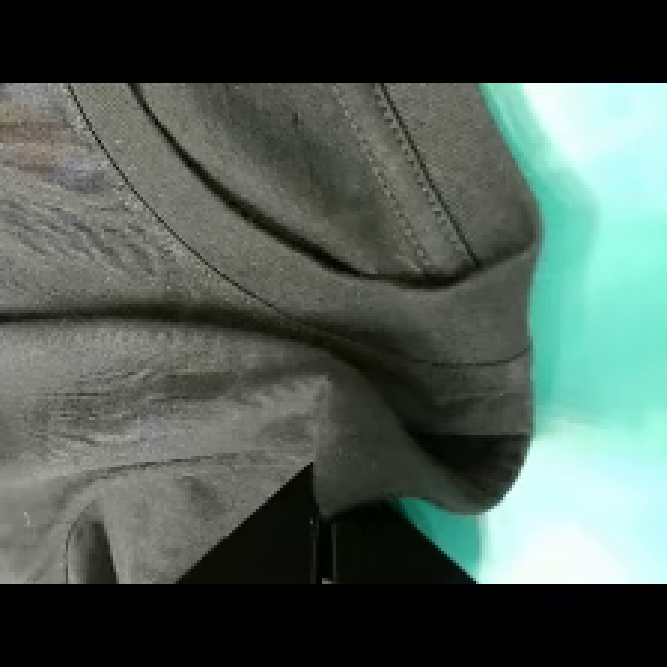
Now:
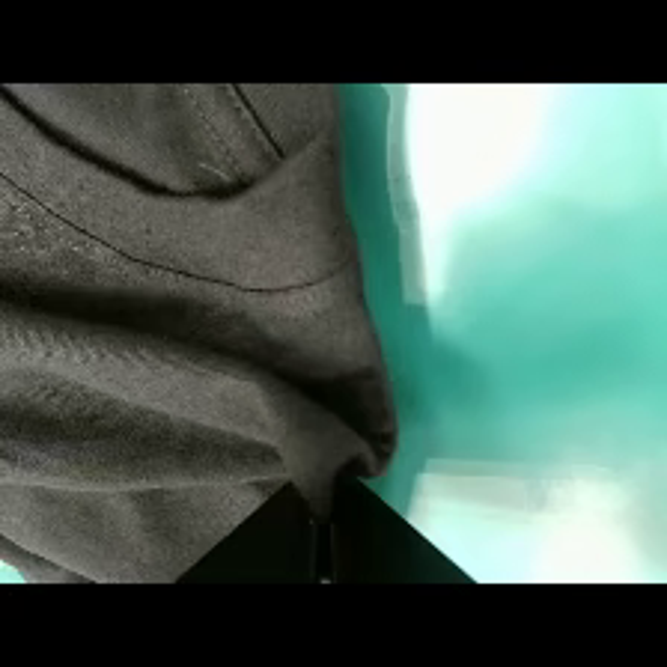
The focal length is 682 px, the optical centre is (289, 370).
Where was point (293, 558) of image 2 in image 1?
on the gripper
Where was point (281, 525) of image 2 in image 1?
on the gripper
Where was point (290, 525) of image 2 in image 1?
on the gripper
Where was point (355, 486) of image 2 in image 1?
on the gripper
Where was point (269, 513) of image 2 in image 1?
on the gripper
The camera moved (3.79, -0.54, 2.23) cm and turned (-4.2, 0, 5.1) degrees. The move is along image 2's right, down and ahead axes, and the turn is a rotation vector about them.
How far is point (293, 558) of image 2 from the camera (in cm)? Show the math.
Same point in image 1: it moves with the camera, so can't triangulate
Depth by eye: about 11.4 cm
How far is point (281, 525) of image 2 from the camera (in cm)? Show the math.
Same point in image 1: it moves with the camera, so can't triangulate
Depth by eye: about 12.5 cm
